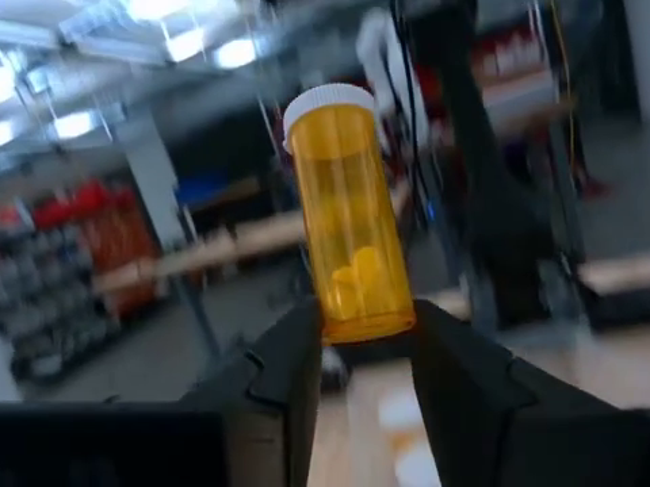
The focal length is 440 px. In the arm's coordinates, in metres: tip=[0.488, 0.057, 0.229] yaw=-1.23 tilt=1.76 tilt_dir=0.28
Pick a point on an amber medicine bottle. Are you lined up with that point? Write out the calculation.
Amber medicine bottle: pixel (347, 218)
Going straight down, the gripper lands at: (374, 323)
Error right in the image ≈ 0.001 m
Error up in the image ≈ -0.001 m
Image right, in the arm's axes = (cos(yaw), sin(yaw)) = (cos(-1.23), sin(-1.23)) = (0.334, -0.942)
Image up, in the arm's axes = (-sin(yaw), cos(yaw)) = (0.942, 0.334)
Move = error right · image right + error up · image up = 0.001 · (0.334, -0.942) + (-0.001) · (0.942, 0.334) = (-0.001, -0.001) m
New position = tip + move = (0.488, 0.057) + (-0.001, -0.001) = (0.487, 0.056) m
Distance to move = √((-0.001)² + (-0.001)²) = 0.001 m
Lined up (within 0.02 m)? 0.001 < 0.02, so yes
